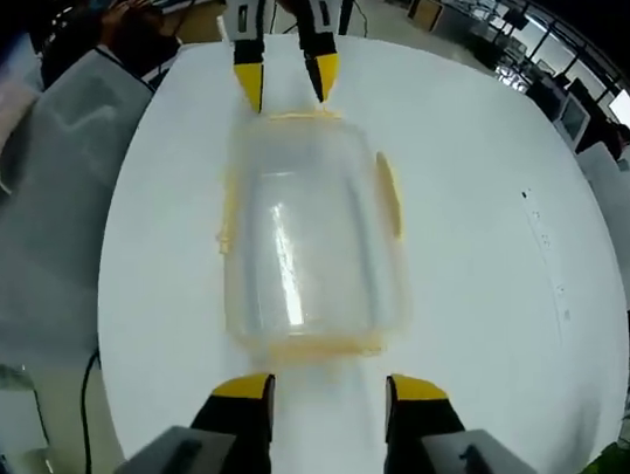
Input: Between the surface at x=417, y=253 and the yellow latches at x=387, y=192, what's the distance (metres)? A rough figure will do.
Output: They're about 0.07m apart.
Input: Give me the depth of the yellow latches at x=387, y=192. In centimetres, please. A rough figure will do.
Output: Its depth is about 25cm.
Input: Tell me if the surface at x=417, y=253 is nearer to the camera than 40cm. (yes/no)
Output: Yes.
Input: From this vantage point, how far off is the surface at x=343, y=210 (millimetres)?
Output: It's 235mm away.
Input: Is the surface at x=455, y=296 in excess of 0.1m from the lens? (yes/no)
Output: Yes.
